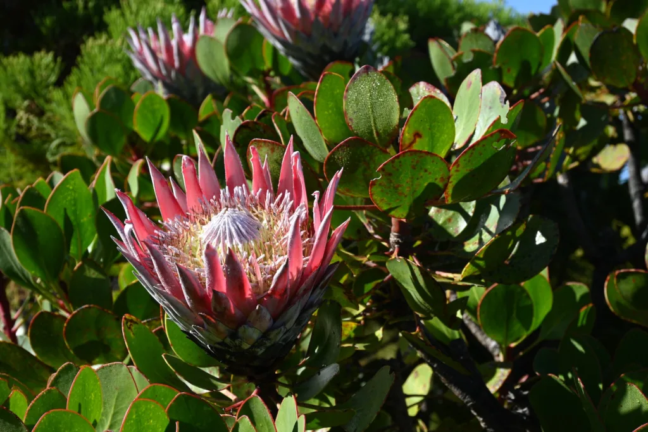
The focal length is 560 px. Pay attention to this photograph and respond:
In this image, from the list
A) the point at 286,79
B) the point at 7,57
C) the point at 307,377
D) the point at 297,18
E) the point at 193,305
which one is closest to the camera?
the point at 193,305

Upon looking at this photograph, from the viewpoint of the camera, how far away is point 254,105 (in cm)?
90

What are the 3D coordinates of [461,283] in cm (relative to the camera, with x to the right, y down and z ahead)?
(17, 8, 70)

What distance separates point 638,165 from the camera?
1491mm

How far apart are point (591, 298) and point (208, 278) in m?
1.18

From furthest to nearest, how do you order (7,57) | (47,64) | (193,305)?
(7,57)
(47,64)
(193,305)

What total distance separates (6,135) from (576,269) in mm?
2861

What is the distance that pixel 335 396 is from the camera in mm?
871

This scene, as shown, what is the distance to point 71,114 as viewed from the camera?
2.72 meters

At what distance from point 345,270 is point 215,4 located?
11.8 feet

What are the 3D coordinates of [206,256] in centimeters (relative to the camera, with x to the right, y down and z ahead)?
(-11, 4, 52)

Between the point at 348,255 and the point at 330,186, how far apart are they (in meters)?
0.16

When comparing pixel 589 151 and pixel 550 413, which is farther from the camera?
pixel 589 151

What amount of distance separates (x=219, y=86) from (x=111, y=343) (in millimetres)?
826

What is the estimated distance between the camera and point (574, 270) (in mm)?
2016

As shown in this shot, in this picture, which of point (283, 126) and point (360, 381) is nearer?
point (283, 126)

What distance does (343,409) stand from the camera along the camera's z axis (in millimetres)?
626

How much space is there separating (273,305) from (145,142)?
773 mm

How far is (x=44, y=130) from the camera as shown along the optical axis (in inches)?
124

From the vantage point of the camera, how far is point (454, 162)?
0.63 m

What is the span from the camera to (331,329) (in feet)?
2.08

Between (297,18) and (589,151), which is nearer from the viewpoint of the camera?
(297,18)

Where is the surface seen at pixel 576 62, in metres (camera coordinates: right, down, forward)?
(0.51, -0.31, 1.14)
